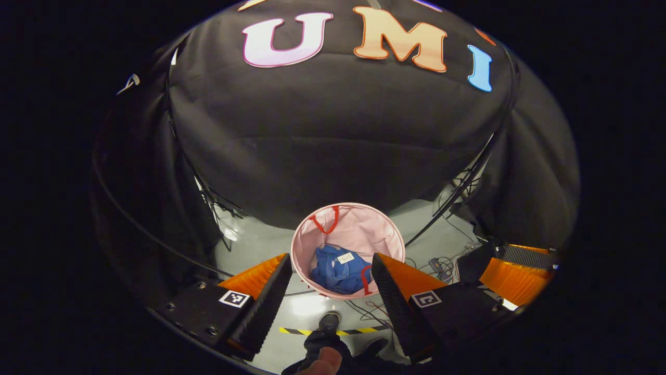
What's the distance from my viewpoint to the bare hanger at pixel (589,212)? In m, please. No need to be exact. Bare hanger not visible
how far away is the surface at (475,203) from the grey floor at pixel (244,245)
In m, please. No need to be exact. 1.74
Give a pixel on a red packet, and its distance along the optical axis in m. No red packet in view
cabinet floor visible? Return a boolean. False
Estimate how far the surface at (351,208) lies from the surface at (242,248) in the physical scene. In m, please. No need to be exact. 0.83
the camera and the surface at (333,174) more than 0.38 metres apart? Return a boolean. True
